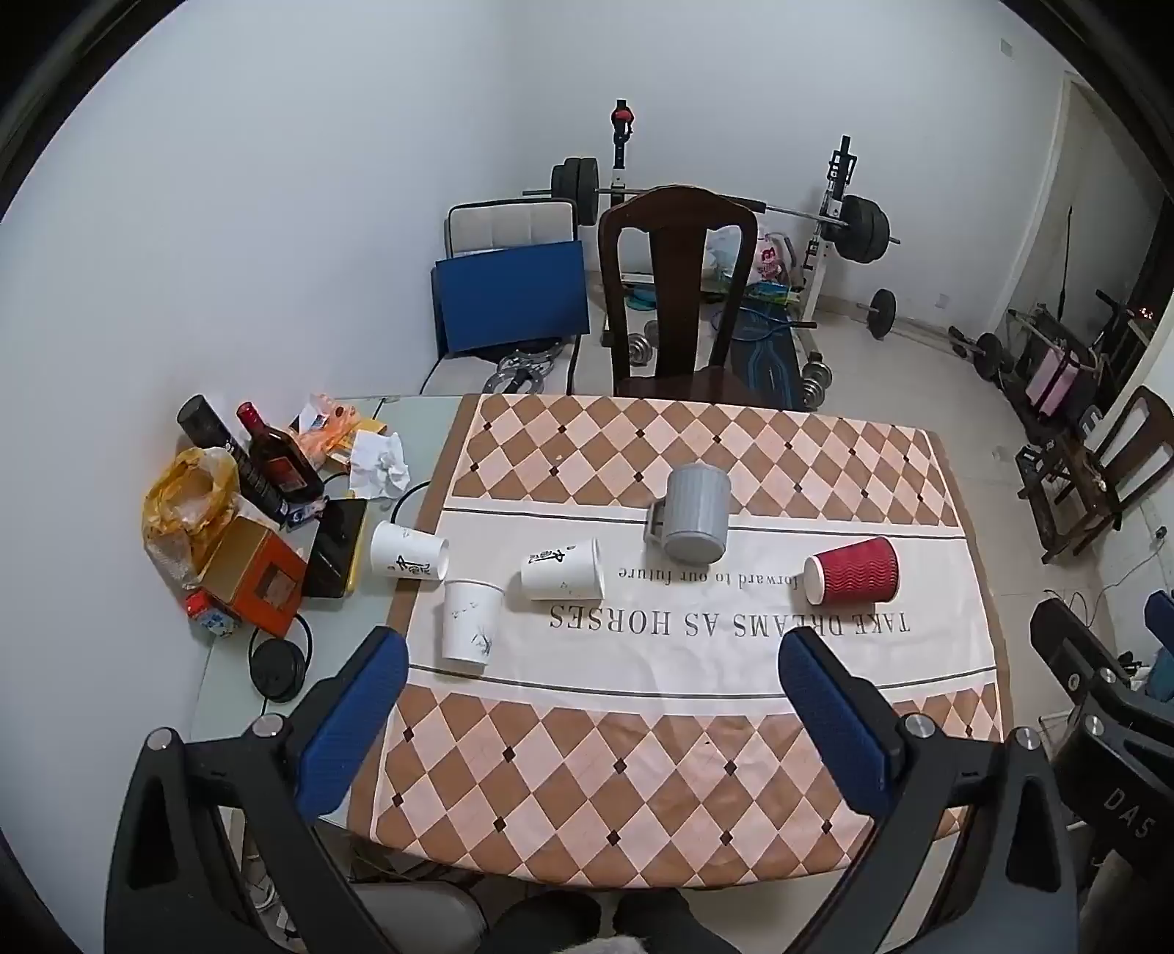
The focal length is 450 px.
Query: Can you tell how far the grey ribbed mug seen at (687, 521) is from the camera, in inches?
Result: The depth is 21.0 in.
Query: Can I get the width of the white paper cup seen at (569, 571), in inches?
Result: Somewhere near 2.4 in.
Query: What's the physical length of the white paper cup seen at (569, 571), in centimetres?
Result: 9.8 cm, roughly.
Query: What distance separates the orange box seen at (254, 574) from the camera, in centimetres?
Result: 45.7 cm, roughly.
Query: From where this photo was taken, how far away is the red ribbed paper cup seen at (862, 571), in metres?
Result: Depth: 0.485 m.
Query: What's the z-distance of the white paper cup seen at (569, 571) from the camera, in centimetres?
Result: I'd say 51.4 cm.
